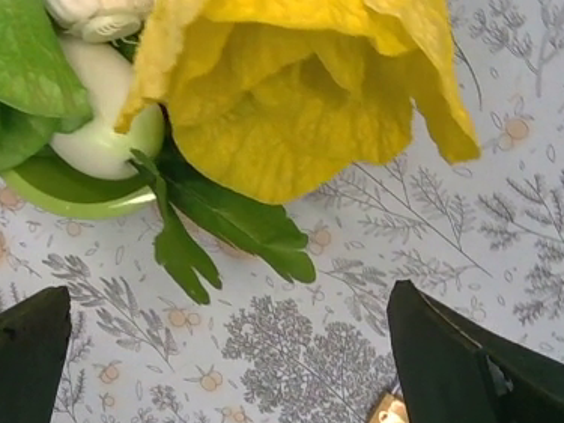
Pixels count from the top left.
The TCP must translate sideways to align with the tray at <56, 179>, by 4 inches to the left.
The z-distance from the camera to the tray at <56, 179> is 12 inches.
